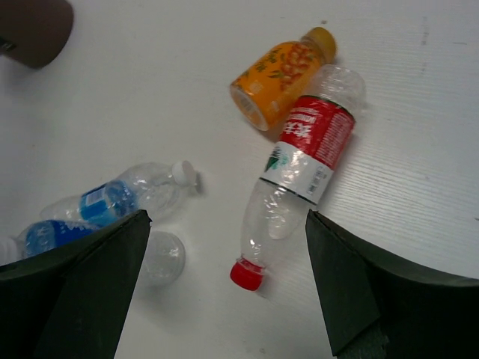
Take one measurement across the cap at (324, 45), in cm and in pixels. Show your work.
Real size ≈ 3.8 cm
Opposite edges: (310, 31), (335, 55)
Apparent size = √((335 − 310)² + (55 − 31)²) = 35 px
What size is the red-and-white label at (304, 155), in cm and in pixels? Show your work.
Real size ≈ 8.8 cm
Opposite edges: (289, 189), (330, 102)
Apparent size = √((330 − 289)² + (189 − 102)²) = 96 px
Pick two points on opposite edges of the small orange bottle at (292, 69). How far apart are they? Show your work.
Real size ≈ 12.3 cm
Opposite edges: (243, 113), (331, 36)
Apparent size = √((331 − 243)² + (113 − 36)²) = 117 px
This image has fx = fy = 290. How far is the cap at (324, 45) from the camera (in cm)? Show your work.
Depth = focal length × real size ÷ apparent size = 290 × 3.8 ÷ 35 = 31.5 cm
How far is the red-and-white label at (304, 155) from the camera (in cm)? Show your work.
Depth = focal length × real size ÷ apparent size = 290 × 8.8 ÷ 96 = 26.6 cm
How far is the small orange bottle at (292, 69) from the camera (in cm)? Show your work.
Depth = focal length × real size ÷ apparent size = 290 × 12.3 ÷ 117 = 30.5 cm
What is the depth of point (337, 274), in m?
0.104
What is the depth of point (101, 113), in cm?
47.8
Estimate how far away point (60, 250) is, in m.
0.092
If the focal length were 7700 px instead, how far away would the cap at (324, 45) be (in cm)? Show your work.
Depth = focal length × real size ÷ apparent size = 7700 × 3.8 ÷ 35 = 836.0 cm
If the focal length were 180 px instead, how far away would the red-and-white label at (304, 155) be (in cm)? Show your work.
Depth = focal length × real size ÷ apparent size = 180 × 8.8 ÷ 96 = 16.5 cm
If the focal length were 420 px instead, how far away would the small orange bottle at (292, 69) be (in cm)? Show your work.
Depth = focal length × real size ÷ apparent size = 420 × 12.3 ÷ 117 = 44.2 cm
